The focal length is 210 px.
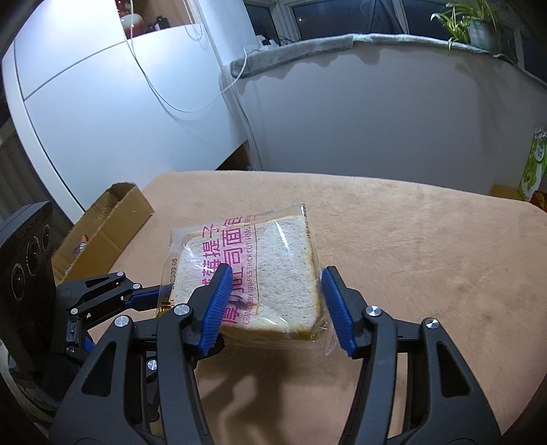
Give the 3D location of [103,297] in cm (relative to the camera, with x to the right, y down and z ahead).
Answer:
(-13.0, 6.2, 11.1)

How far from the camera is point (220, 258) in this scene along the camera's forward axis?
126 mm

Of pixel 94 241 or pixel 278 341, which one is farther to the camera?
pixel 94 241

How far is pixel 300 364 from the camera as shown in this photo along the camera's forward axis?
11.8 cm

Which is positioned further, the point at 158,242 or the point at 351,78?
the point at 351,78

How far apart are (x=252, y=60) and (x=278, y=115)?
216mm

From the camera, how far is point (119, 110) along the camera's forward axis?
0.362 metres

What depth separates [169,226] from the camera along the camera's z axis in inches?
10.99

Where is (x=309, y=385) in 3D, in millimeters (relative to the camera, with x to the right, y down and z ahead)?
(23, 112, 105)

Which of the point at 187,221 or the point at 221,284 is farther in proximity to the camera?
the point at 187,221

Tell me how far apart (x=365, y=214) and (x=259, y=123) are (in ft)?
2.104

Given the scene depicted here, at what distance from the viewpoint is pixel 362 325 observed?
69 millimetres

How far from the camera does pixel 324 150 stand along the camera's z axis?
67.9 centimetres

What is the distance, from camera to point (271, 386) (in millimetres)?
110

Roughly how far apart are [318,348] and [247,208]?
0.591 feet

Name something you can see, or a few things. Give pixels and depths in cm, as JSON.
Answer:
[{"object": "packet", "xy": [280, 259], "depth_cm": 11.6}, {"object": "table", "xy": [427, 257], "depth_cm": 14.4}, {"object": "open cardboard box", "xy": [105, 223], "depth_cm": 25.5}]

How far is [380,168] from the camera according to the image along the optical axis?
61.9cm

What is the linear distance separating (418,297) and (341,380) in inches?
3.30
